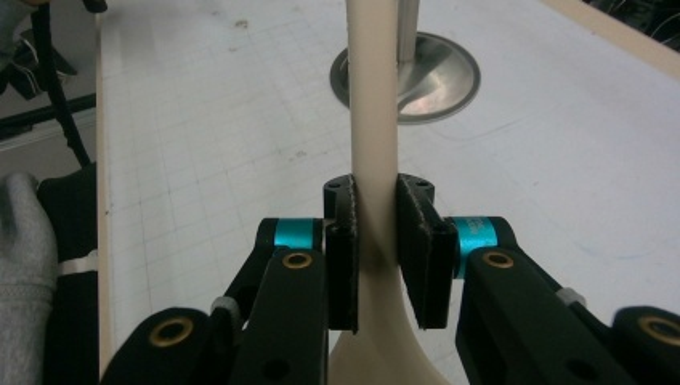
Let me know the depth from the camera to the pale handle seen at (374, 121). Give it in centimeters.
9.6 centimeters
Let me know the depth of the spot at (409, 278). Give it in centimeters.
8.9 centimeters
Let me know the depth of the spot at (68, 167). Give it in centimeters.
120.5 centimeters
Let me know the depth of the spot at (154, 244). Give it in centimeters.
25.6 centimeters
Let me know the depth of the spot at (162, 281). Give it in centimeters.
23.9 centimeters
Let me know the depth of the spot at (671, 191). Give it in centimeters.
25.0 centimeters
